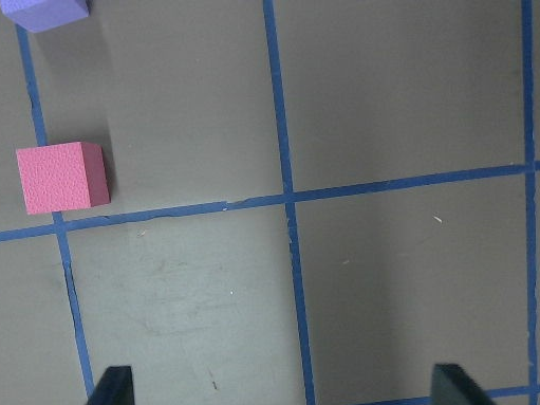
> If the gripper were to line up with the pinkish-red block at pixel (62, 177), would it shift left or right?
left
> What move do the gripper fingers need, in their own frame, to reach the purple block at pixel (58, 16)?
left by 19.2 centimeters, up by 19.0 centimeters, forward by 33.7 centimeters
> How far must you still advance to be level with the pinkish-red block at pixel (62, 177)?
approximately 29.5 centimeters
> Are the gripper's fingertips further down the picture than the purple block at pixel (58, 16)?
yes
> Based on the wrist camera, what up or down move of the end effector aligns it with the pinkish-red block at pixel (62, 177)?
up by 4.6 centimeters
